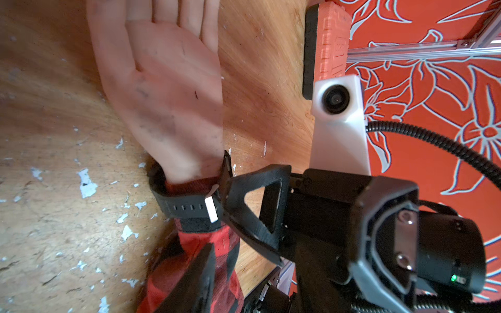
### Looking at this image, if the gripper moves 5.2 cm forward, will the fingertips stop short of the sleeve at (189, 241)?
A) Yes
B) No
B

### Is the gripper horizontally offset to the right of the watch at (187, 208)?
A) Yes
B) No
A

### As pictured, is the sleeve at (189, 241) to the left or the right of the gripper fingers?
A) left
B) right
A

